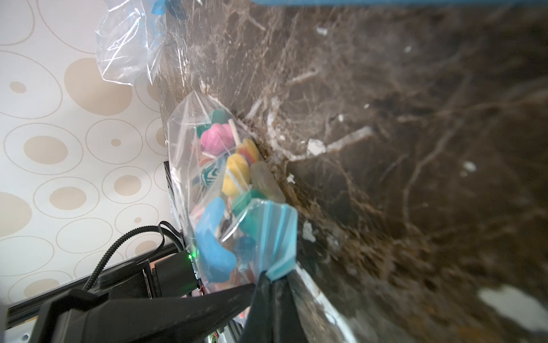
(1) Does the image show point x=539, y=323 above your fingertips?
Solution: no
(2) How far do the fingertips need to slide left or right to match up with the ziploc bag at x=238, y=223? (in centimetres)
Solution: 1.7cm left
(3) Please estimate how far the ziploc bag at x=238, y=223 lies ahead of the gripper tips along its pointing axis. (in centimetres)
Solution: 1.1cm
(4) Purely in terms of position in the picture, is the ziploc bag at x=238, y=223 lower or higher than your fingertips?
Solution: higher
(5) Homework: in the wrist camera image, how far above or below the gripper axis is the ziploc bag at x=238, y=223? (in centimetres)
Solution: 2.3cm up
